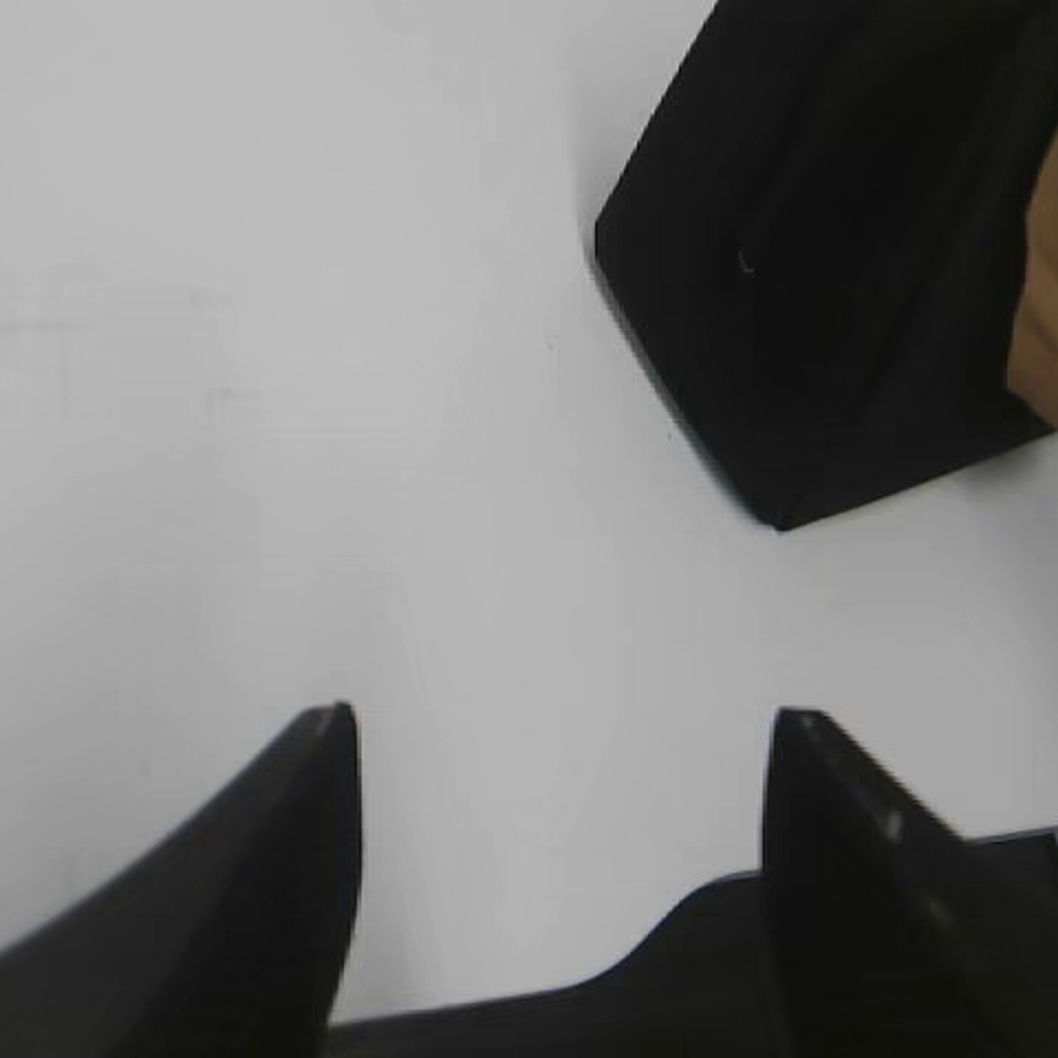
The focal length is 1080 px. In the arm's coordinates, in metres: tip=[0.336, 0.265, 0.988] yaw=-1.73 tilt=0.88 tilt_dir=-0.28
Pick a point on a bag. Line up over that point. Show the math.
Bag: pixel (827, 267)
Where the gripper would land: (441, 986)
Offset right in the image ≈ 0.102 m
Offset up in the image ≈ 0.198 m
Image right, in the arm's axes = (cos(yaw), sin(yaw)) = (cos(-1.73), sin(-1.73)) = (-0.159, -0.987)
Image up, in the arm's axes = (-sin(yaw), cos(yaw)) = (0.987, -0.159)
Move = offset right × image right + offset up × image up = 0.102 × (-0.159, -0.987) + 0.198 × (0.987, -0.159) = (0.179, -0.132) m
Goal = tip + move = (0.336, 0.265) + (0.179, -0.132) = (0.515, 0.133) m
Length of the move = √(0.179² + (-0.132)²) = 0.222 m
Already lined up (within 0.02 m)? 0.222 ≥ 0.02, so no
